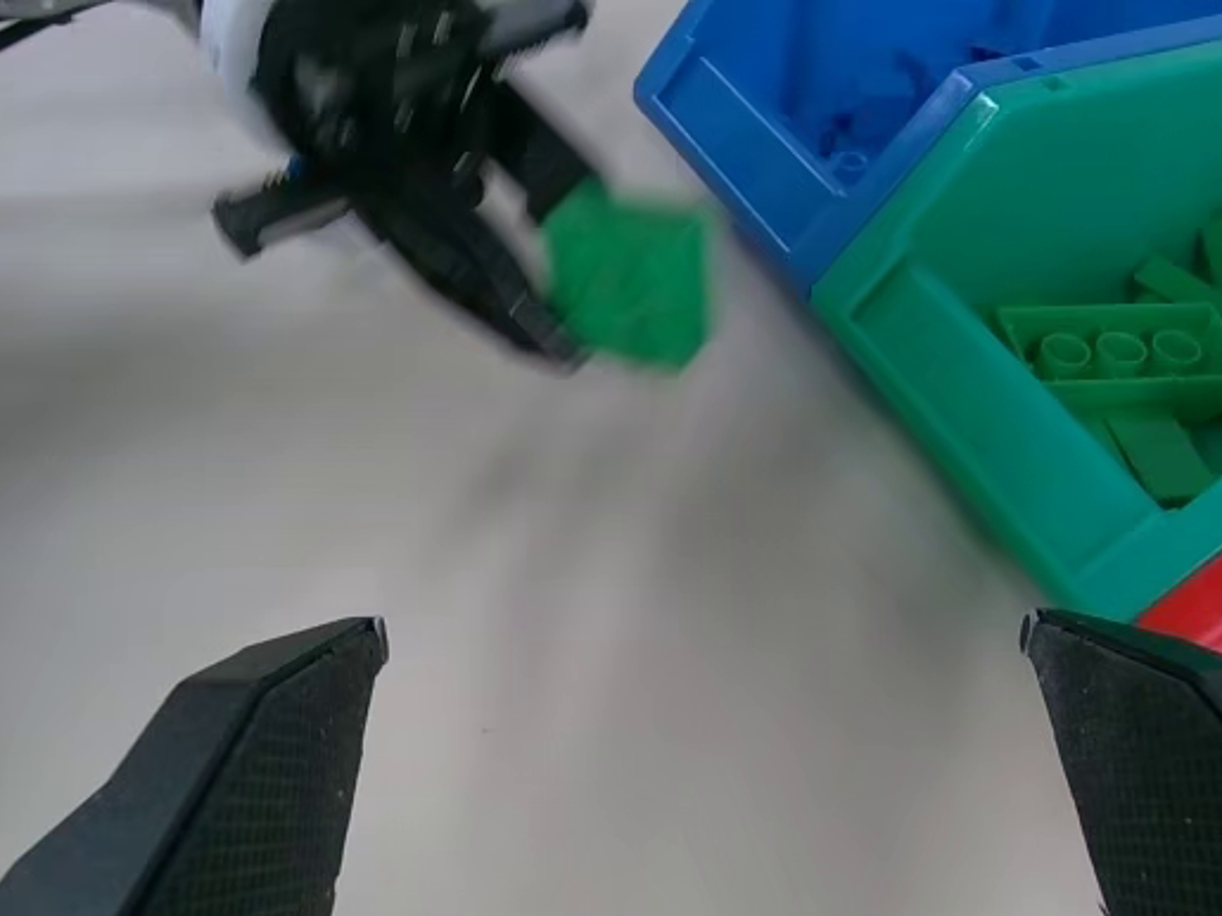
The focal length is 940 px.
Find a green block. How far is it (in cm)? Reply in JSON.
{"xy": [627, 262], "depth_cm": 20.2}
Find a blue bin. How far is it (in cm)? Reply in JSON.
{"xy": [803, 105], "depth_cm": 31.6}
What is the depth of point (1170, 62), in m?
0.23
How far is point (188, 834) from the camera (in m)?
0.06
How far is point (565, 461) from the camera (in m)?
0.25
